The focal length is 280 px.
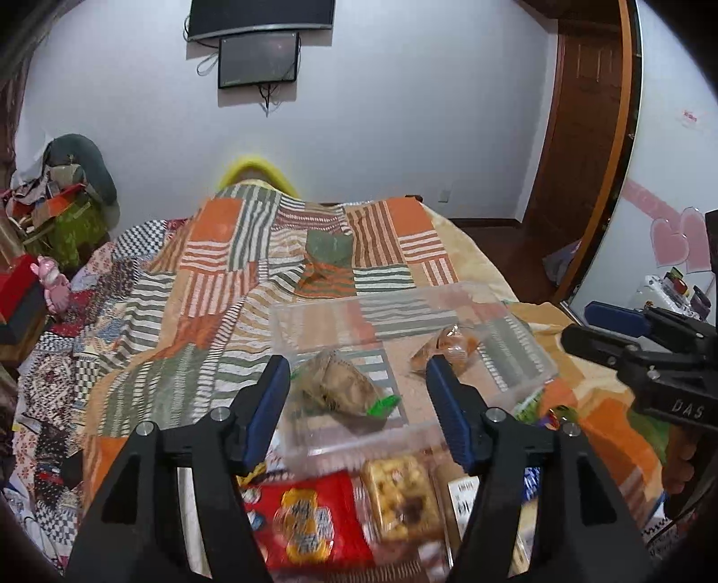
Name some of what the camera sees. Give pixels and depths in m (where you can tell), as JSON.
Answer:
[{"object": "clear plastic container", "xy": [520, 381]}, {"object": "quilt-covered bed", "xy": [215, 286], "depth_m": 0.516}, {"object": "clear-wrapped cake", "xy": [402, 502]}, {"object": "red packet", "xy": [304, 516], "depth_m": 0.151}]

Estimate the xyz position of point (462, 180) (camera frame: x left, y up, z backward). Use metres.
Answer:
(-0.744, 0.799, -1.797)

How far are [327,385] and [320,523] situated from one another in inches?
4.77

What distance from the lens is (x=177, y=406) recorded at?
0.227 m

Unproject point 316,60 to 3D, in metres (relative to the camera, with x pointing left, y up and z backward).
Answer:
(0.229, 1.191, -1.049)

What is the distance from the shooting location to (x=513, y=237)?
204.0 centimetres

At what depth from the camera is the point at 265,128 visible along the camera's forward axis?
122.0cm

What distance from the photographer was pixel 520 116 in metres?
1.529

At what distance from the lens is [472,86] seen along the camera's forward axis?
132.6cm

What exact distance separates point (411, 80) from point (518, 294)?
140.9cm

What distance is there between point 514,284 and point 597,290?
578 mm

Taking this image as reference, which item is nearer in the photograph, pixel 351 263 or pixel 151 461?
pixel 151 461

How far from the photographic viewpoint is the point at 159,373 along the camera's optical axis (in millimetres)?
249

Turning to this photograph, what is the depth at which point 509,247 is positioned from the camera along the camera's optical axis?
1.895 m

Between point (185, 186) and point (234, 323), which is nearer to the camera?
point (234, 323)

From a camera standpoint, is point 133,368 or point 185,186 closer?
point 133,368

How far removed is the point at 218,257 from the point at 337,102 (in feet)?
3.869

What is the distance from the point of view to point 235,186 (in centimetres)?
74.0
